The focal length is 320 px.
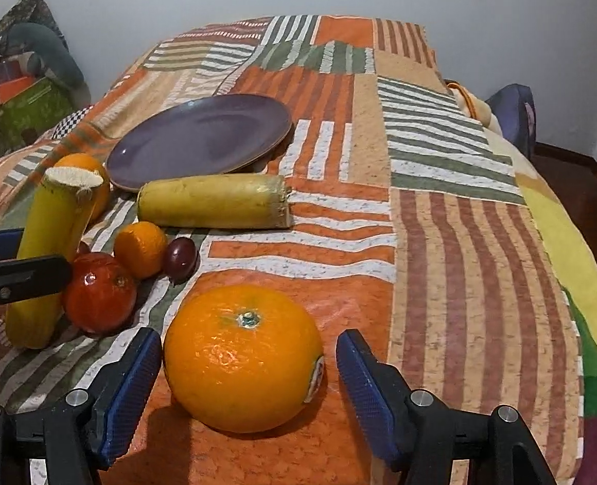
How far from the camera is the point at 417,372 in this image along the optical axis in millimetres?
139

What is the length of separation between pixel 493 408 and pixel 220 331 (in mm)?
140

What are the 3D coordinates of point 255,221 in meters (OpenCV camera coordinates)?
(-0.027, -0.013, 0.194)

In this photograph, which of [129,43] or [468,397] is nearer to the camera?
[468,397]

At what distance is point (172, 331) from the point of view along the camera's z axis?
0.10 meters

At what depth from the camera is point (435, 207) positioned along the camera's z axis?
22.4cm

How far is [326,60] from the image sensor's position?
457mm

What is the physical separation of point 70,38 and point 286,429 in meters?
1.84

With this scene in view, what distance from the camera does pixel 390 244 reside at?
18.7 centimetres

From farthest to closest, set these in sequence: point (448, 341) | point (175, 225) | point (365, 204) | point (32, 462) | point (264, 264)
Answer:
point (365, 204) → point (175, 225) → point (264, 264) → point (448, 341) → point (32, 462)

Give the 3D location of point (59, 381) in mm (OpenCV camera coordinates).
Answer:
(-117, 70, 114)

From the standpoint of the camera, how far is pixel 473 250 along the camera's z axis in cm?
18.3

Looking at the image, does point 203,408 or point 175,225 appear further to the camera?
point 175,225

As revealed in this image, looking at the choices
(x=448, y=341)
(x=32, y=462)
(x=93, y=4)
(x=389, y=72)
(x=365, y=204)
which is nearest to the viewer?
(x=32, y=462)

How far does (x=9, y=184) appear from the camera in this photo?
12.00 inches

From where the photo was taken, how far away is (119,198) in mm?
256

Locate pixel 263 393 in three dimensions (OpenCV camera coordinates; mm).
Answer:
(-10, 49, 95)

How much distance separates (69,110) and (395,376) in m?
1.86

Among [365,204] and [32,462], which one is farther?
[365,204]

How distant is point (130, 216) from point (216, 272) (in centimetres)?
10.7

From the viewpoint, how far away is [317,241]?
0.20 meters

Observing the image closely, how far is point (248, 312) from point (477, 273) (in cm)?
14.0

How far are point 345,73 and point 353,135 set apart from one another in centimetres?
21.0
